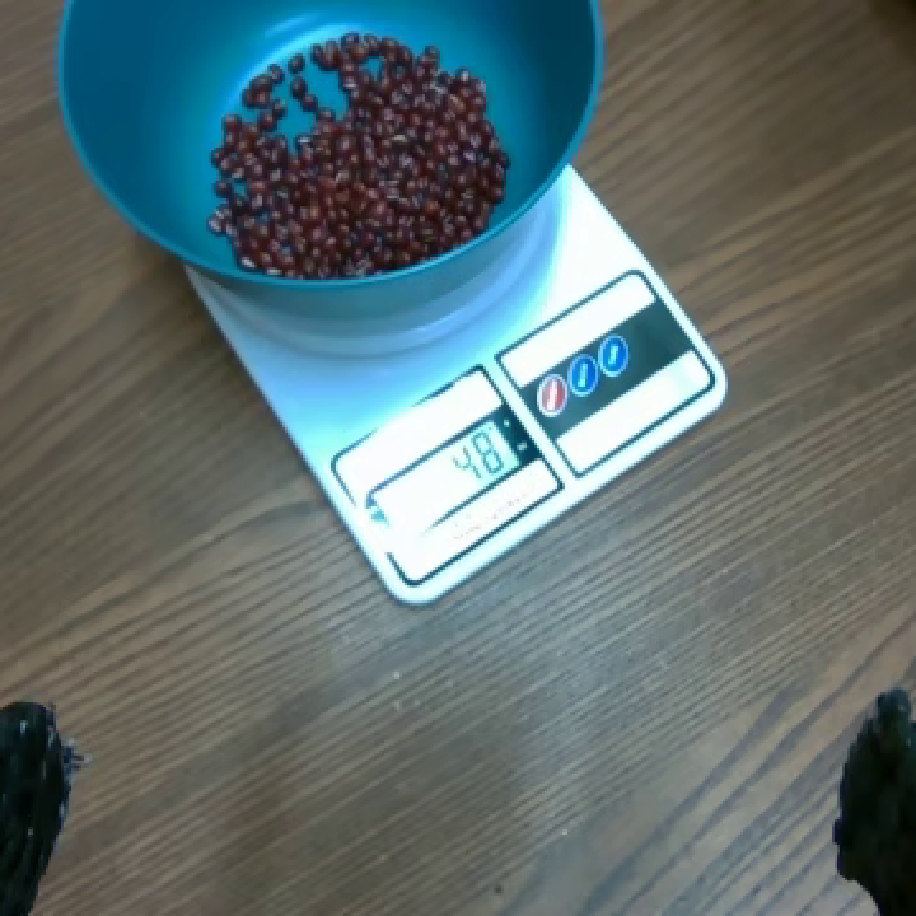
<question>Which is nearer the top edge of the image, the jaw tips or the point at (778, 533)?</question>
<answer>the point at (778, 533)</answer>
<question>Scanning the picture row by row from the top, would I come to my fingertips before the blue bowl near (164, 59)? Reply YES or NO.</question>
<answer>NO</answer>
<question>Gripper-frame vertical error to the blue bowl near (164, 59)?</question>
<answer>up by 7.2 centimeters</answer>
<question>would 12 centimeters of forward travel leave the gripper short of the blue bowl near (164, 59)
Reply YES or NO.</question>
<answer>YES</answer>
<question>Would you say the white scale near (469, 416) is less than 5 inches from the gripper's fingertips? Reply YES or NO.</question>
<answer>NO</answer>
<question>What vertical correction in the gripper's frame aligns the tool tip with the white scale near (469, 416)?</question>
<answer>down by 4.9 centimeters</answer>
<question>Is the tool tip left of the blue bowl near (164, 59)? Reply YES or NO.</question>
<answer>NO</answer>
